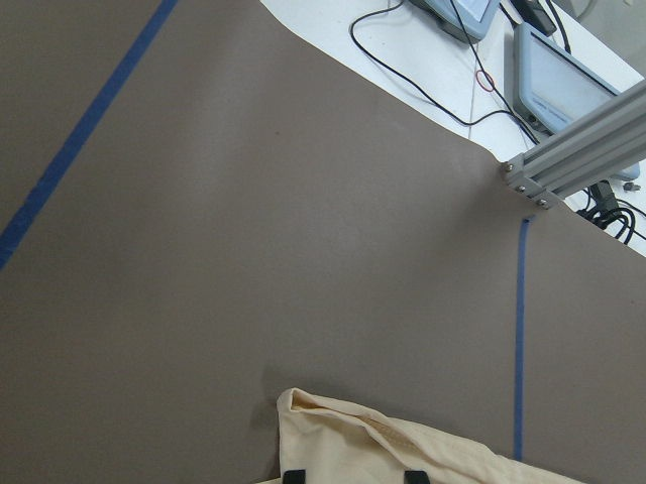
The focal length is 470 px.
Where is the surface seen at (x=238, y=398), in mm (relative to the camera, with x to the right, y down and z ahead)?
(-52, 95, 290)

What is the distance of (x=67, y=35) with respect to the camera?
1.059 ft

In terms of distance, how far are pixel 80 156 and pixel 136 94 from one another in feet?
0.216

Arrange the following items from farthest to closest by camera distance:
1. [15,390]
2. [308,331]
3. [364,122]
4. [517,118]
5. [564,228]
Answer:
[517,118] → [564,228] → [364,122] → [308,331] → [15,390]

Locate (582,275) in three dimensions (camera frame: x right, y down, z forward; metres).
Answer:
(0.286, 0.034, 0.518)

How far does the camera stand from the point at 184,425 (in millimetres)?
270

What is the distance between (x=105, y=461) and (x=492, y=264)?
356 mm

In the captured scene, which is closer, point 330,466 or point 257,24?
point 330,466

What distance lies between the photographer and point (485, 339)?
0.410 m

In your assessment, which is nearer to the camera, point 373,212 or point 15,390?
point 15,390

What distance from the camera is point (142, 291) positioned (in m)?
0.286

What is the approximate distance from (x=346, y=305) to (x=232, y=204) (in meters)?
0.113

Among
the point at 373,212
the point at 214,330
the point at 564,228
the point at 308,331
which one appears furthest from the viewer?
the point at 564,228

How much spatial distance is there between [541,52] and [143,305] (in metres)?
0.841

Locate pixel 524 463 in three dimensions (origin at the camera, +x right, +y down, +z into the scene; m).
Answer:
(0.163, 0.177, 0.379)

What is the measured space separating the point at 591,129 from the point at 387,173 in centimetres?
18.9

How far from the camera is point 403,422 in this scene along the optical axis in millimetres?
328

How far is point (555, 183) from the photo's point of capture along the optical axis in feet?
1.591

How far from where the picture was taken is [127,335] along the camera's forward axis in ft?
0.895

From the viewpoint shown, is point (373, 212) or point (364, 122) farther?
point (364, 122)

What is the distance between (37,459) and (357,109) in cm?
35.7

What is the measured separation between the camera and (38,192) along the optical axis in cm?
27.8

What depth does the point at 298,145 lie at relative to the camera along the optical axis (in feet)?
1.271
